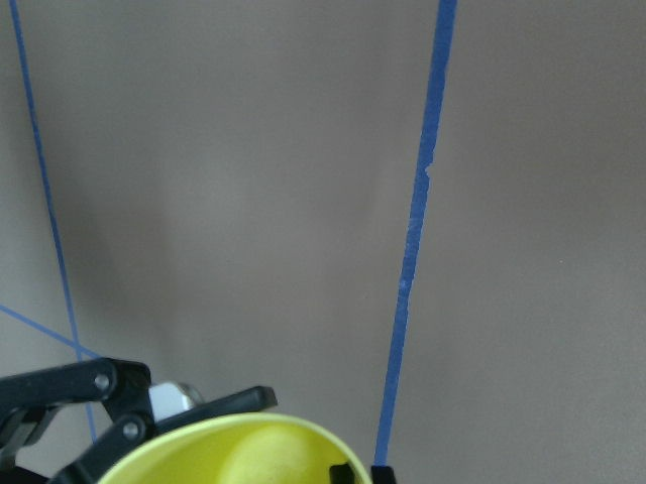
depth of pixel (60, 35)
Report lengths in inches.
16
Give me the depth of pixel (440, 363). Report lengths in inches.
13
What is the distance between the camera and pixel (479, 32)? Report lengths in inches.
10
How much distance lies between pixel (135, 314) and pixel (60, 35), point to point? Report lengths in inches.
10
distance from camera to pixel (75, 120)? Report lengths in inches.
17
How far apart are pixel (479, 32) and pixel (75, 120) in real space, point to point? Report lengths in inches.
14
